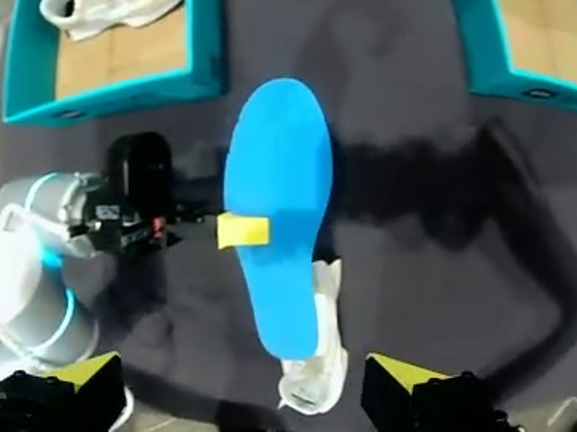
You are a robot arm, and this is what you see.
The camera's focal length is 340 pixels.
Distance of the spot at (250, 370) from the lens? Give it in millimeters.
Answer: 572
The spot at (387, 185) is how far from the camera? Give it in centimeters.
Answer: 50.6
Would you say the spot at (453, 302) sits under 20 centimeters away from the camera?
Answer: No
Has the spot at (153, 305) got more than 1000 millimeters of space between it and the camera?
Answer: No
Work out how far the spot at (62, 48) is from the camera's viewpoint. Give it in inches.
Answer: 20.1
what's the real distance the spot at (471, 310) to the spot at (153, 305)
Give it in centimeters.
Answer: 58.6
